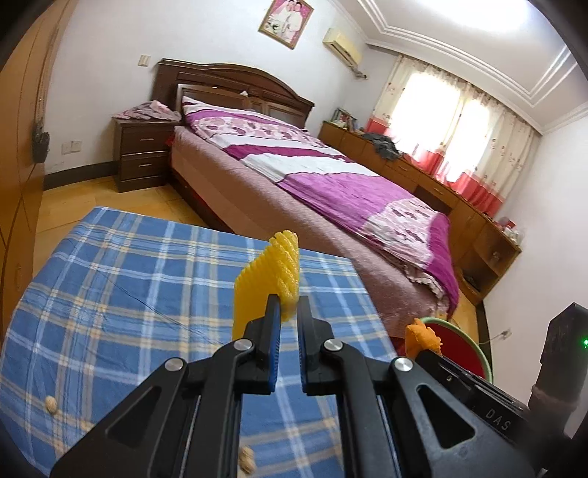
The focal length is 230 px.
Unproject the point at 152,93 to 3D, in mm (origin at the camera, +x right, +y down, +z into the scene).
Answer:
(-1077, -1163, 1217)

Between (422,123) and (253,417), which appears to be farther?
(422,123)

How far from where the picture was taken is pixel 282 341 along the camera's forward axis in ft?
0.913

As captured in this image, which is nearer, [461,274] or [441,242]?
[441,242]

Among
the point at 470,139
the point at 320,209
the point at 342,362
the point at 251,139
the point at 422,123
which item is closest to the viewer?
the point at 342,362

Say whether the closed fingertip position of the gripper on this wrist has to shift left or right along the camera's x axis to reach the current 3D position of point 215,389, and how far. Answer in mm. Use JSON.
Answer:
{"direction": "left", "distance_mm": 22}

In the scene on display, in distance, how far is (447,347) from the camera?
0.385 meters

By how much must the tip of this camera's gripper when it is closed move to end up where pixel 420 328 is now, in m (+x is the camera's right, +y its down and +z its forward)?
(0.114, 0.040, 0.036)

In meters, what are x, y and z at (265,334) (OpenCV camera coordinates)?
(-0.010, 0.035, 0.083)

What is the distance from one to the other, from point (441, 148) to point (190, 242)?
3.329 m

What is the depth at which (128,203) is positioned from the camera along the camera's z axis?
47.35 inches

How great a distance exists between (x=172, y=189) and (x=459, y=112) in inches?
140.94

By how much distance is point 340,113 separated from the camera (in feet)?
10.358

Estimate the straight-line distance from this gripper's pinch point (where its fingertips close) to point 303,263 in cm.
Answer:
30.5

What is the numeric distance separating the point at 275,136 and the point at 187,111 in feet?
2.603

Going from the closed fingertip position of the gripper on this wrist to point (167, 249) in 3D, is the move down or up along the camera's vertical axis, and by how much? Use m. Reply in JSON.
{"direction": "up", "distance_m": 0.025}

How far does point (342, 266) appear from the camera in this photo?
0.483 metres

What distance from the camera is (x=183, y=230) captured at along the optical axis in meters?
0.375

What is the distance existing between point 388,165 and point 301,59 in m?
1.803

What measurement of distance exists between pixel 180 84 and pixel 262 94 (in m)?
0.951

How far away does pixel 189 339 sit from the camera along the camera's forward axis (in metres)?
0.229

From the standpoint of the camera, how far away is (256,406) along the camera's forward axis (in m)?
0.193

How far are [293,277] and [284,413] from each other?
0.180 metres

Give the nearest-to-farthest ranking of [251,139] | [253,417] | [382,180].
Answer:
[253,417] → [251,139] → [382,180]

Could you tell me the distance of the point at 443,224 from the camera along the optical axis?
1439mm

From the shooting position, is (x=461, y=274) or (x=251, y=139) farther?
(x=461, y=274)

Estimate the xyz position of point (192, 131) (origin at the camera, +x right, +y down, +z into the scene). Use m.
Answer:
(-0.703, -0.801, 1.360)
